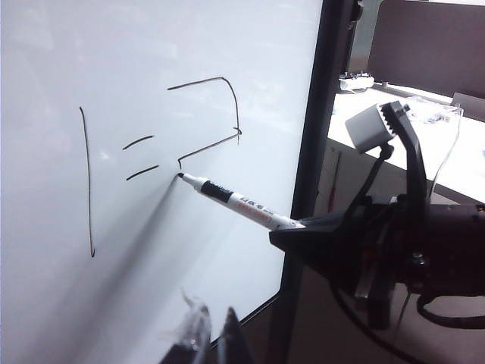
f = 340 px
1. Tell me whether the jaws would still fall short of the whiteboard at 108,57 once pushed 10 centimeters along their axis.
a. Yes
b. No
a
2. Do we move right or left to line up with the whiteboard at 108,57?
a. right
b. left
b
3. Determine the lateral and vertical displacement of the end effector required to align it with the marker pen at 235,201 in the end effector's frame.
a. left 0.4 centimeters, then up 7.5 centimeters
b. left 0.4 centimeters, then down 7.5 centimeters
b
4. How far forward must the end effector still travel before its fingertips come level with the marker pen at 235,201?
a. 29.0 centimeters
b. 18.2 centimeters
b
